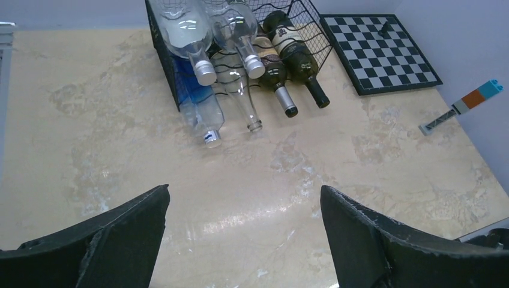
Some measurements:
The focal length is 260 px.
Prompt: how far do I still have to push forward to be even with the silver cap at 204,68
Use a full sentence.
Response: To be level with the silver cap at 204,68, the gripper must still advance 304 millimetres.

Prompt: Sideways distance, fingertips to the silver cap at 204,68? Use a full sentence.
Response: The lateral move that lines the hand up with the silver cap at 204,68 is 82 millimetres to the left.

